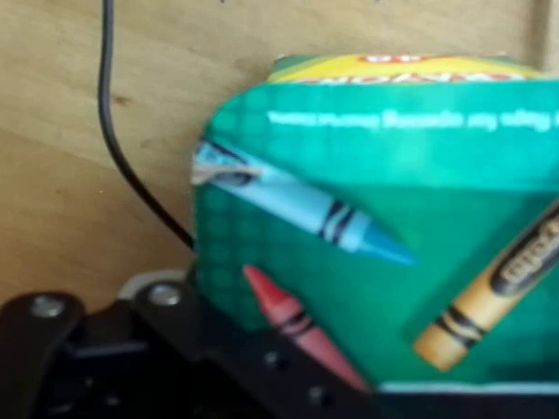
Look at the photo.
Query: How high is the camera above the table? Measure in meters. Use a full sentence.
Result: The camera is 0.232 m above the table.
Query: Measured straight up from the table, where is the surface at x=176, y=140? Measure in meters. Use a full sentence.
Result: Measured up from the table, the surface at x=176, y=140 is at 0.000 m.
